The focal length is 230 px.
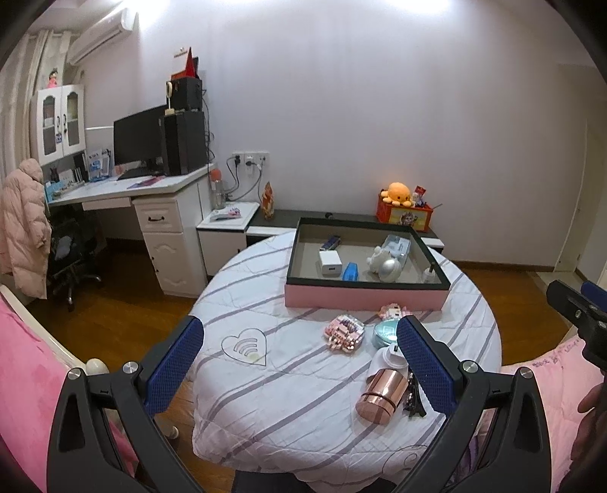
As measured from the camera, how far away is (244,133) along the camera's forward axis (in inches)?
52.79

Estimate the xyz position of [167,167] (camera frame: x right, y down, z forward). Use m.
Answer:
(-0.745, -0.466, 1.127)

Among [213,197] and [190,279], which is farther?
[213,197]

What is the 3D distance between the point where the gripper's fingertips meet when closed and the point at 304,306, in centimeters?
24.8

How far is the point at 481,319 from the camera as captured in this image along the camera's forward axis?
1.059 feet

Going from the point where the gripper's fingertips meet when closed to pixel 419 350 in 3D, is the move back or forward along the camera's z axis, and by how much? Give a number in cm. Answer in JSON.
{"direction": "back", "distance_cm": 4.9}

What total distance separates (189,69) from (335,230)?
1258mm

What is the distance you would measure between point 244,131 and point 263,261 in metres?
1.19

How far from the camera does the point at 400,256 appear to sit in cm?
45.6

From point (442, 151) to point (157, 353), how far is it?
1.76m

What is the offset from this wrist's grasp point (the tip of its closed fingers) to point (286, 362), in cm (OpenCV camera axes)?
(-1.4, 11.3, 15.0)

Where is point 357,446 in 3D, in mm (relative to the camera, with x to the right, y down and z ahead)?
(64, 212, 178)

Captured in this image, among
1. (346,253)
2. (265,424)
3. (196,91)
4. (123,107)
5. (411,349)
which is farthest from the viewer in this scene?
(123,107)

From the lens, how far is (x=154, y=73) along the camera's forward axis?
1098mm

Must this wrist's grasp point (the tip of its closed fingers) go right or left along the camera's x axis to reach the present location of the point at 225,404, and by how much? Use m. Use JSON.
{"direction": "left", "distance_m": 0.087}

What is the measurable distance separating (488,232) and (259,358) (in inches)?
83.49

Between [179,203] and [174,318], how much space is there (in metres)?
0.66

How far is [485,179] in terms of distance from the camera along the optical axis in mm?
1319

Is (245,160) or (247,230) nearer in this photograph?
(247,230)

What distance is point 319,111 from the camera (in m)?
1.25

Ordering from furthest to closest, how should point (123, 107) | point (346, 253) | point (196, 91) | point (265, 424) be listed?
1. point (123, 107)
2. point (196, 91)
3. point (346, 253)
4. point (265, 424)

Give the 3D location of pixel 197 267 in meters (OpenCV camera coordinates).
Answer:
(-0.601, 0.107, 1.311)

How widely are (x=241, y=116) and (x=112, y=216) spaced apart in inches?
64.61

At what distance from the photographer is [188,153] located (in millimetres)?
1149

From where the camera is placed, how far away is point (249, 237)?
4.227 ft

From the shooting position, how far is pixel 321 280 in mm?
348
